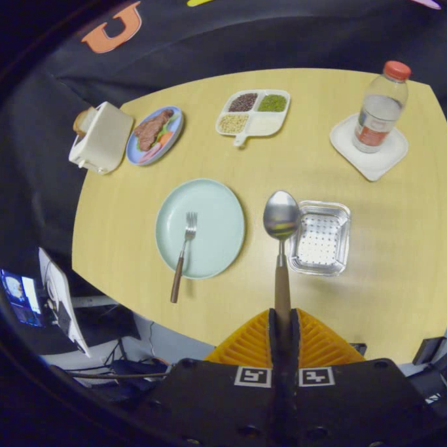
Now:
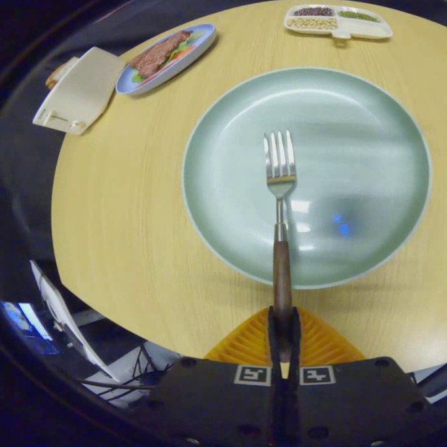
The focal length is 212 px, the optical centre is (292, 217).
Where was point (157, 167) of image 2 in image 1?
[147, 216]
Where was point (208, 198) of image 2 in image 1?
[164, 237]
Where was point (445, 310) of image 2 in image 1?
[258, 310]
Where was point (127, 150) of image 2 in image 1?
[134, 201]
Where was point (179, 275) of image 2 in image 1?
[150, 267]
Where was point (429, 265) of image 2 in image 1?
[244, 281]
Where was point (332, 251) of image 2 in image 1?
[201, 265]
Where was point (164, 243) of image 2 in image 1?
[146, 252]
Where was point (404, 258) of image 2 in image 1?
[231, 275]
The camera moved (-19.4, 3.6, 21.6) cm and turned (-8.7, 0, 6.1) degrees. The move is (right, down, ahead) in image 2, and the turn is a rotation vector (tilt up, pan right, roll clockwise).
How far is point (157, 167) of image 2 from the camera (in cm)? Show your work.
Match in image 1: (147, 216)
Lens distortion: too large to triangulate
Depth by eye ≈ 19.4 cm
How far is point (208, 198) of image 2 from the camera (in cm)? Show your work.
Match in image 1: (164, 237)
Lens distortion: too large to triangulate
Depth by eye ≈ 17.0 cm
